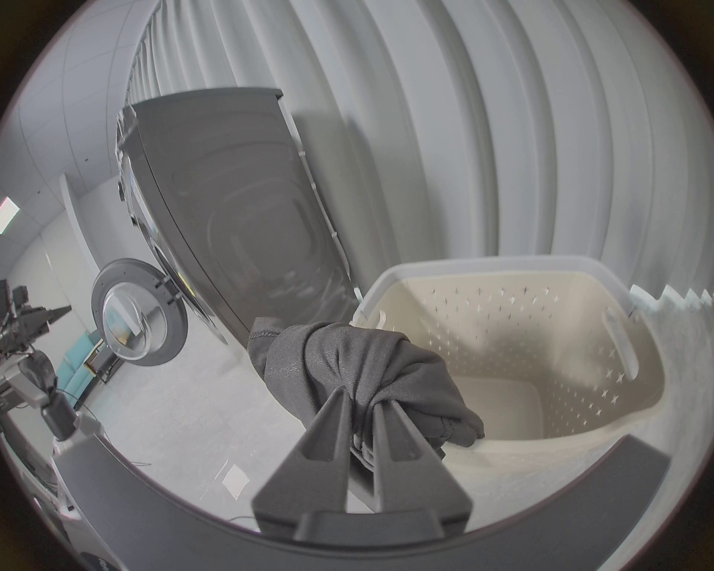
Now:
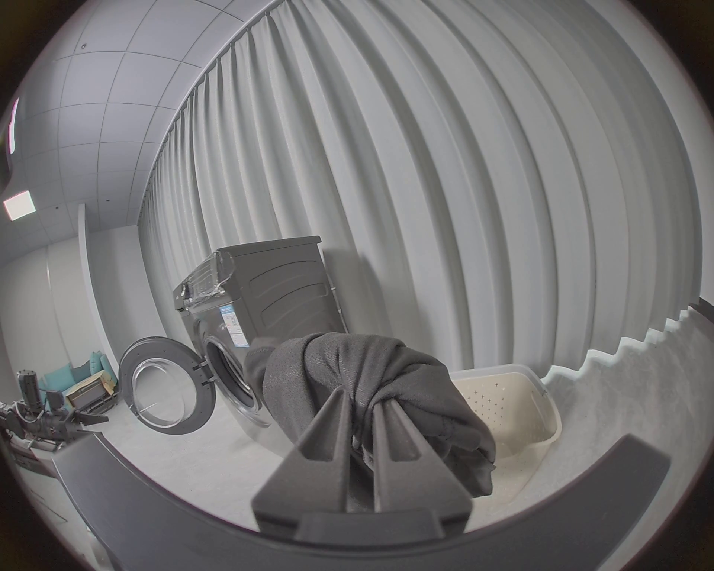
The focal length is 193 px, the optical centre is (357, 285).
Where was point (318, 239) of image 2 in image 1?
[279, 92]
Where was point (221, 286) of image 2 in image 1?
[119, 148]
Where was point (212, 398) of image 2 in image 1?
[182, 318]
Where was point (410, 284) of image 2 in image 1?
[414, 150]
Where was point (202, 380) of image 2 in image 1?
[167, 299]
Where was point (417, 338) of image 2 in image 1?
[425, 228]
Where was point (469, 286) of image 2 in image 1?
[500, 152]
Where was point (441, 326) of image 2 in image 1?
[458, 210]
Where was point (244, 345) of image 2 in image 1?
[152, 222]
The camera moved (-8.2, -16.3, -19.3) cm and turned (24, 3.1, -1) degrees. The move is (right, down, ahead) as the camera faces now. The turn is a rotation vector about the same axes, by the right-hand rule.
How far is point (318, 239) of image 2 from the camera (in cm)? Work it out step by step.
In image 1: (279, 92)
Lens distortion: too large to triangulate
Depth by eye ≈ 71.9 cm
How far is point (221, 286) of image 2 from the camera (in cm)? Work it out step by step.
In image 1: (119, 148)
Lens distortion: too large to triangulate
Depth by eye ≈ 37.9 cm
